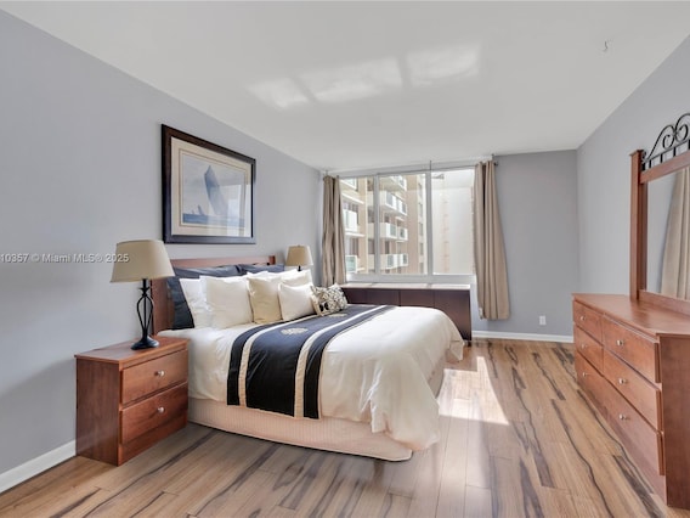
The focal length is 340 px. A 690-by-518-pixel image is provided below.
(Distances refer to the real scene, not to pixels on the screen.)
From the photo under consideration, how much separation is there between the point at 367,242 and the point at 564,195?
2.78m

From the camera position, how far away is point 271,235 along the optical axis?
4199mm

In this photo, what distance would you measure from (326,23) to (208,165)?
1.77 meters

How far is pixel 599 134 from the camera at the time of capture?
3.46 m

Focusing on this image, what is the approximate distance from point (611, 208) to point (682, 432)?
238cm

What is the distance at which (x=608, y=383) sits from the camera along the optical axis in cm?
218

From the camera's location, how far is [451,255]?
4.92 meters

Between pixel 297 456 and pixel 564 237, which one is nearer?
pixel 297 456

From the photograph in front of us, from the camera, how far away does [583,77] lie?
2.48 metres

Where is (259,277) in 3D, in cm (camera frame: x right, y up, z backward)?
(-75, -17, -308)

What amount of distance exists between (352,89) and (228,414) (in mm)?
2540

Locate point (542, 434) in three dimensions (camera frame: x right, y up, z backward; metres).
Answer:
(1.29, -1.14, -2.18)

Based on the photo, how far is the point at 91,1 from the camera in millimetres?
1820

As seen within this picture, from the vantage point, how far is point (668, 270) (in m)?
2.15

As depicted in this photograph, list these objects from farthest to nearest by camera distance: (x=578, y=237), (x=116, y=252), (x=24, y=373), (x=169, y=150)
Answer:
(x=578, y=237), (x=169, y=150), (x=116, y=252), (x=24, y=373)

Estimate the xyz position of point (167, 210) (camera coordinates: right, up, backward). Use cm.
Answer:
(-141, 38, -281)

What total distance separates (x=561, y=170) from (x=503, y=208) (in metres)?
0.83

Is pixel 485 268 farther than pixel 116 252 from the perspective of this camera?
Yes

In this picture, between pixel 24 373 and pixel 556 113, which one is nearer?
pixel 24 373

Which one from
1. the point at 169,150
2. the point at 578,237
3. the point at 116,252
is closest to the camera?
the point at 116,252

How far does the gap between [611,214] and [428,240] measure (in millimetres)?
2269

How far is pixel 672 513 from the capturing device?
1464 mm

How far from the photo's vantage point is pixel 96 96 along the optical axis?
234cm
